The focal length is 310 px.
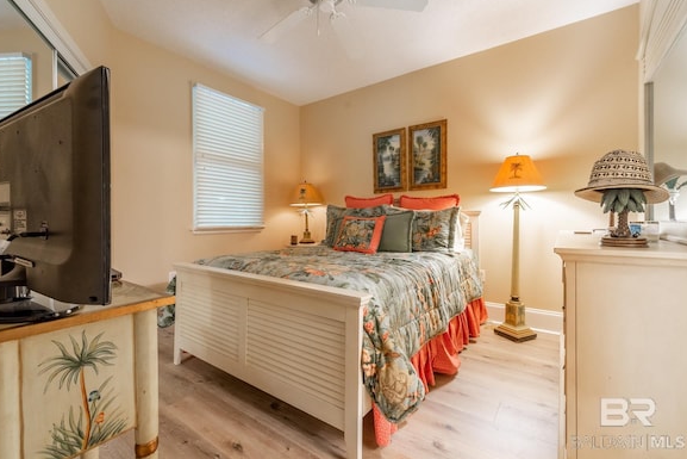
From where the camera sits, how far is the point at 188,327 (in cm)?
210

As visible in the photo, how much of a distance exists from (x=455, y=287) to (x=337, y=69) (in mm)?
2634

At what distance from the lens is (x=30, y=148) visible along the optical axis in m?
0.69

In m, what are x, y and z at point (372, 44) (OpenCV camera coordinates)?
(0.27, -1.75, 2.88)

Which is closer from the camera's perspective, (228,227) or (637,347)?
(637,347)

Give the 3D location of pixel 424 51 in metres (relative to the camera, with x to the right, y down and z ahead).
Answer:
(0.80, -1.75, 2.99)

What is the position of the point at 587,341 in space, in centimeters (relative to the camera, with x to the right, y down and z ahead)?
(83, 38, 103)

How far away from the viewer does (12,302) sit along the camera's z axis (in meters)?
0.73

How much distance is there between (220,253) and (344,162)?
1908 millimetres

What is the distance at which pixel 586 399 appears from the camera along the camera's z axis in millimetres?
1034

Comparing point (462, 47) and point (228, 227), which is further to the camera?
point (228, 227)

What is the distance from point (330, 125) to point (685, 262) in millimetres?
3806

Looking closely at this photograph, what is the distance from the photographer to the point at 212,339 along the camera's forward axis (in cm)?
194

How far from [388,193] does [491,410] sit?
2.39 m

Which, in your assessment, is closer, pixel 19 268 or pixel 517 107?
pixel 19 268

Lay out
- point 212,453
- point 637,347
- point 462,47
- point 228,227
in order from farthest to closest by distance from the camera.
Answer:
point 228,227 > point 462,47 > point 212,453 > point 637,347

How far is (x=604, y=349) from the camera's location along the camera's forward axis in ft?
3.32

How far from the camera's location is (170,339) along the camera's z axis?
260cm

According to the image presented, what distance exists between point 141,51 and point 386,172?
269cm

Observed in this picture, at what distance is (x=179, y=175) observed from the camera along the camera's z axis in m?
3.14

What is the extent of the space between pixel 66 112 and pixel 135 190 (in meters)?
2.59

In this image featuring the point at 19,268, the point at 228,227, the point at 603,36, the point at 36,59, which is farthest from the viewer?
the point at 228,227

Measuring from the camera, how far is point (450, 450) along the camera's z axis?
137cm
